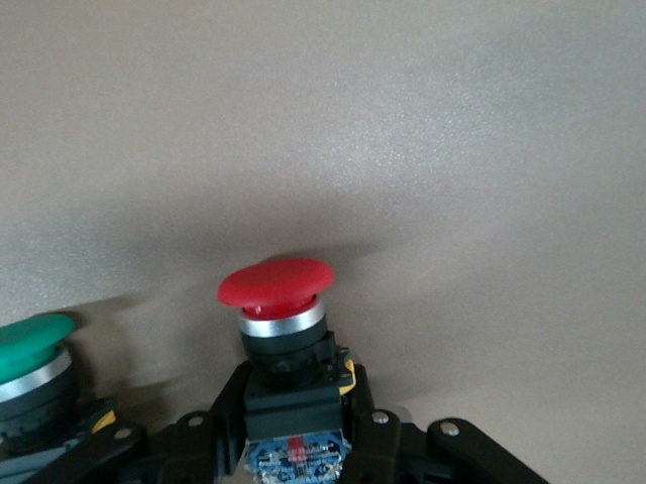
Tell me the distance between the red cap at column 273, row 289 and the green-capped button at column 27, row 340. 9.0 cm
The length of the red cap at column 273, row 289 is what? 3.6 cm
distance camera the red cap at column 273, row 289 12.7 cm
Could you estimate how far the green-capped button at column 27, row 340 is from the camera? 13.6 cm
